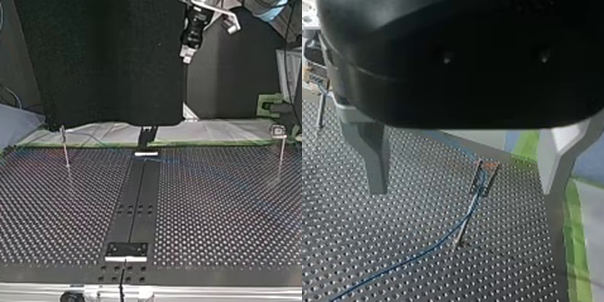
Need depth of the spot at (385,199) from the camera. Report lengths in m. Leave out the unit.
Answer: 0.809
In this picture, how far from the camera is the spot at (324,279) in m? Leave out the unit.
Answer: 0.613
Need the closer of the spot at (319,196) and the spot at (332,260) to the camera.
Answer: spot at (332,260)
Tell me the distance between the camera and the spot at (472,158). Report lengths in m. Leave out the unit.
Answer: 1.042
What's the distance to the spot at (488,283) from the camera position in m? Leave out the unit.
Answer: 0.702
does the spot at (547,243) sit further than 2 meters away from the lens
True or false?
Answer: False
